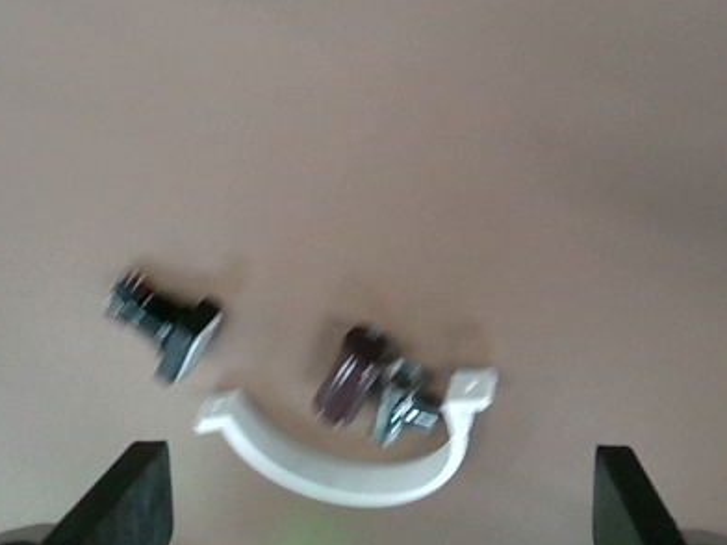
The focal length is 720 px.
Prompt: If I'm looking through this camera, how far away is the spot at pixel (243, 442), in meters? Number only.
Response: 0.484

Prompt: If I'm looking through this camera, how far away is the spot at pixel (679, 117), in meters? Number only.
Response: 0.297

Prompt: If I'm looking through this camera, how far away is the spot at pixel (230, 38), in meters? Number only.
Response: 0.330

